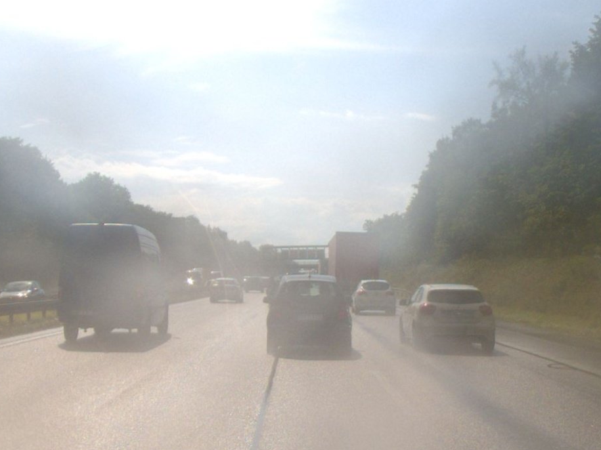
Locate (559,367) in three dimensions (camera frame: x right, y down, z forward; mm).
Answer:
(4625, 2428, 18771)

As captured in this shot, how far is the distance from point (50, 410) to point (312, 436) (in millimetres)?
3653

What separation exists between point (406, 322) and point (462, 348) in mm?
1843

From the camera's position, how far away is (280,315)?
20.8 m

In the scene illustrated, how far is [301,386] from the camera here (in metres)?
15.1

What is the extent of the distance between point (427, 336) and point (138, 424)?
470 inches

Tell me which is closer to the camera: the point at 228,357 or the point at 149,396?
the point at 149,396

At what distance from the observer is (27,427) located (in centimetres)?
1072

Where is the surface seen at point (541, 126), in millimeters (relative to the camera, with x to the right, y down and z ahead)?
(15831, -6157, 69834)

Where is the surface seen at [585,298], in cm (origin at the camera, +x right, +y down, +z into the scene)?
(1172, 289, 4331)

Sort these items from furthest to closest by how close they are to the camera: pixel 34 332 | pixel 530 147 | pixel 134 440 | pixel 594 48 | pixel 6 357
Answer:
pixel 530 147 → pixel 594 48 → pixel 34 332 → pixel 6 357 → pixel 134 440

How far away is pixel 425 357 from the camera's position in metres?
20.7

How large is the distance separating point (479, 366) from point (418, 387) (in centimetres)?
402

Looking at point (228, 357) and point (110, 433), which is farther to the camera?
point (228, 357)

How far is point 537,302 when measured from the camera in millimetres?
49850

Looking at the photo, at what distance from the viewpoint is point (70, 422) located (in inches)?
440

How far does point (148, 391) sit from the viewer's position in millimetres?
14078

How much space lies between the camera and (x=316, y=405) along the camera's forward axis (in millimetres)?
12865

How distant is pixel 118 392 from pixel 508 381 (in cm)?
624

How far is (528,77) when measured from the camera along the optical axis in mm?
68647

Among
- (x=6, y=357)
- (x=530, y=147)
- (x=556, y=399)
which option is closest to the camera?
(x=556, y=399)

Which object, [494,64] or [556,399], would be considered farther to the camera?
[494,64]

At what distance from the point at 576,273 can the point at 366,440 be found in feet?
131
